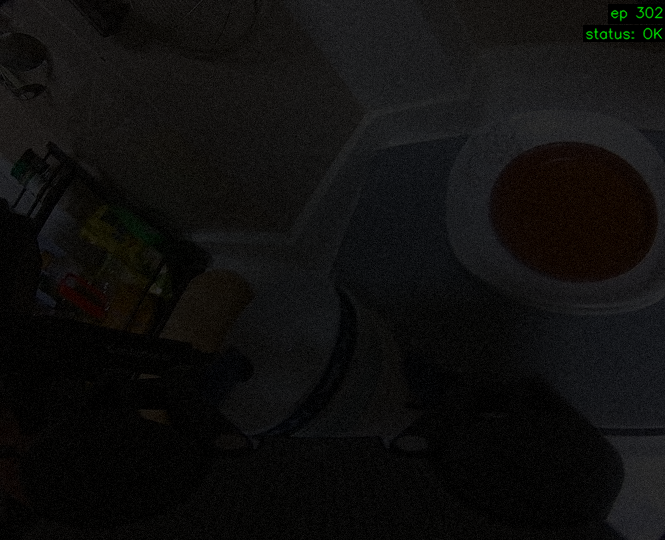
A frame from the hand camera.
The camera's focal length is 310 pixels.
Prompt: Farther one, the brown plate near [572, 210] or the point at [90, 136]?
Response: The point at [90, 136]

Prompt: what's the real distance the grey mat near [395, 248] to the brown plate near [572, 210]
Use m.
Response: Approx. 0.18 m

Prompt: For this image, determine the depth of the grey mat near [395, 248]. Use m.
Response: Approx. 0.31 m

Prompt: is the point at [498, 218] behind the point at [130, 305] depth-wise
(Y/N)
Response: N

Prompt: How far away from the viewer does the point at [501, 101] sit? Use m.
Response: Approx. 0.33 m

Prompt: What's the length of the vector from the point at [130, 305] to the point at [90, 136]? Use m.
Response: Approx. 0.30 m

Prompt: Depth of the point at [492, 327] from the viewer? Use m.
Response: Approx. 0.21 m

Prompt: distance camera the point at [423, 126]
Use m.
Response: Approx. 0.36 m

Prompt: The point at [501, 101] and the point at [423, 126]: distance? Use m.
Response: Approx. 0.13 m

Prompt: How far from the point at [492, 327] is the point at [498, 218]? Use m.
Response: Approx. 0.09 m

